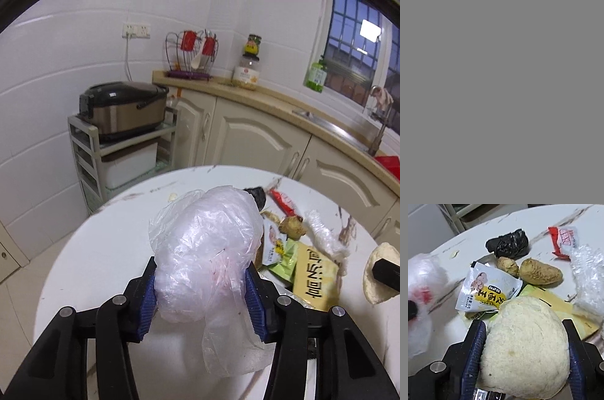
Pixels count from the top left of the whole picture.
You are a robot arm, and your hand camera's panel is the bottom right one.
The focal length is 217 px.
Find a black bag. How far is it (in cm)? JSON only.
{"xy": [509, 244], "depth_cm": 28.4}
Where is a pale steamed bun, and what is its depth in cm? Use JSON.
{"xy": [526, 347], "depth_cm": 9.5}
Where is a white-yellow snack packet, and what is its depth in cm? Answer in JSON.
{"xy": [487, 291], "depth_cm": 21.3}
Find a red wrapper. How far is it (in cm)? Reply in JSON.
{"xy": [563, 240], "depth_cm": 27.5}
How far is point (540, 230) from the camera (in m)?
0.327
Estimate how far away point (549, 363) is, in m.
0.089
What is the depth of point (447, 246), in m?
0.387
